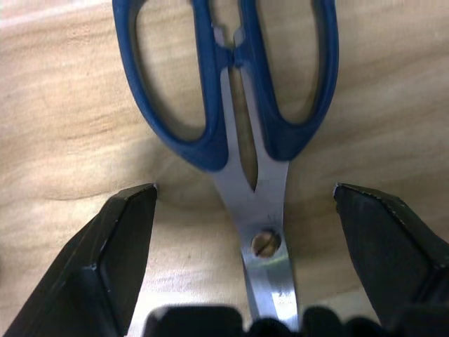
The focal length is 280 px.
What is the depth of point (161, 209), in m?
0.11
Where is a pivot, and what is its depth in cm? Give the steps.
Location: (267, 243)
Edge pixels: (255, 255), (276, 233)
Size in the image = √((276 − 255)² + (255 − 233)²) = 30 px
Physical size ≈ 1.2 cm
Depth = focal length × physical size / size in the image = 280 × 1.2 / 30 = 11.2 cm
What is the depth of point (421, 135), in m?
0.11
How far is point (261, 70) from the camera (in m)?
0.10
